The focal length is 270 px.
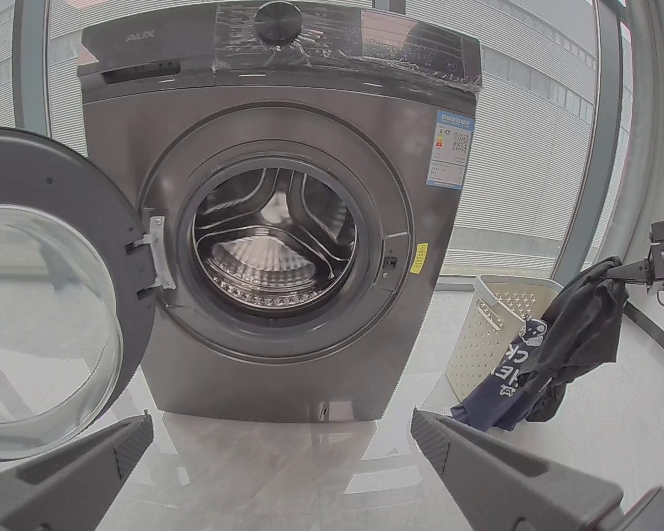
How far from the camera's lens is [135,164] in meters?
0.324

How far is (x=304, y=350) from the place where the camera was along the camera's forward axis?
0.527 metres

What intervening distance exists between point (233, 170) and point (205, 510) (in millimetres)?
654

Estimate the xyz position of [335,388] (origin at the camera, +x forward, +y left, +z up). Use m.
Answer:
(0.582, -0.014, -0.273)

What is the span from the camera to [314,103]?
0.337 meters

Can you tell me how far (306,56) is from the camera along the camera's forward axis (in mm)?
300

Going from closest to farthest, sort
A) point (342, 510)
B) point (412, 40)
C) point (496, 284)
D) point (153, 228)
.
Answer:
point (412, 40) → point (153, 228) → point (342, 510) → point (496, 284)

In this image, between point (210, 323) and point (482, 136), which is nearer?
point (210, 323)

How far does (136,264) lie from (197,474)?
49.2 centimetres

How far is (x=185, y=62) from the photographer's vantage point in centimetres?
27.3

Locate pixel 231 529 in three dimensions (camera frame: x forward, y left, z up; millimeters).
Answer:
(379, 173, -527)

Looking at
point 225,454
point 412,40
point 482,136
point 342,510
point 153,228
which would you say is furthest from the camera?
point 482,136

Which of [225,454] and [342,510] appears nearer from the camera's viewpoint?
[342,510]

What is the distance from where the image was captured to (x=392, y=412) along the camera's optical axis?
2.380 ft

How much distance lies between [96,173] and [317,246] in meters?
0.561

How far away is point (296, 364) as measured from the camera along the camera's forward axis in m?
0.532

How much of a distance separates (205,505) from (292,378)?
34.2cm

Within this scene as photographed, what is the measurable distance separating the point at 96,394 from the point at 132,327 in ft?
0.405

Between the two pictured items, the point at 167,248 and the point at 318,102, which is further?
the point at 167,248

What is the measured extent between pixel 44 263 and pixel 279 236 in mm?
542

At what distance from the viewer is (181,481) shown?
438 mm

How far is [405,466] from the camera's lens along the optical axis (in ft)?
1.888

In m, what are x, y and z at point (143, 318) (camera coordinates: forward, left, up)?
(0.362, 0.295, -0.084)
